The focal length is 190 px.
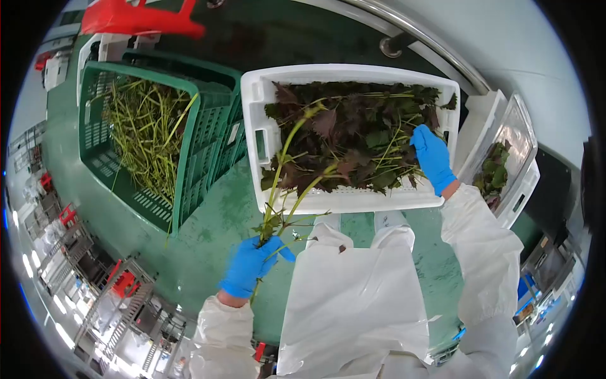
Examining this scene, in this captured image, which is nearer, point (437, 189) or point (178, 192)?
point (437, 189)

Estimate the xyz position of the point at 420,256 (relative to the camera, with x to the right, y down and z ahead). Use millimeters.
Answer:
(859, 506, 1137)

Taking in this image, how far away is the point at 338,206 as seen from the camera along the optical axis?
1.796 ft

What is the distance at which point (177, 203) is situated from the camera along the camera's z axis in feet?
1.26

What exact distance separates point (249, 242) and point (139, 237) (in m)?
1.94

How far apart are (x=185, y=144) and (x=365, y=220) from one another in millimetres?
950

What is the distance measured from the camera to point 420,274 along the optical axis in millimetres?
1207

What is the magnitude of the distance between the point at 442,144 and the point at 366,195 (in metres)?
0.30

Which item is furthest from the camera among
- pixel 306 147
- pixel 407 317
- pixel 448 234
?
pixel 306 147

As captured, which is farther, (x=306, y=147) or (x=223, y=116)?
(x=306, y=147)

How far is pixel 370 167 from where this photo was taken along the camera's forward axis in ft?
1.87

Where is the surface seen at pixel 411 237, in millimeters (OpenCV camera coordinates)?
(421, 199, 637)

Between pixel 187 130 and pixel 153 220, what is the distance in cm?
32.5

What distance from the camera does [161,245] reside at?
4.432 ft

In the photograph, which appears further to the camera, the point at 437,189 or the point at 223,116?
the point at 223,116

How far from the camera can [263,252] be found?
309 mm

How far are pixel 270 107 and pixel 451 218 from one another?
553mm

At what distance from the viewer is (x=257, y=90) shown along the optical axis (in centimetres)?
42.4

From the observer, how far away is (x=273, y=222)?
323 millimetres

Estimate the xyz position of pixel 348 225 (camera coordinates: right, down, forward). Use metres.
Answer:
(0.260, 0.216, 1.030)

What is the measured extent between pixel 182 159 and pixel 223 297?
275mm

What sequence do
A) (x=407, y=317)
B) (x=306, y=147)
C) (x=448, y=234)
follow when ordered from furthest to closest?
(x=306, y=147) > (x=407, y=317) > (x=448, y=234)

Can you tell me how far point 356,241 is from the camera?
42.85 inches
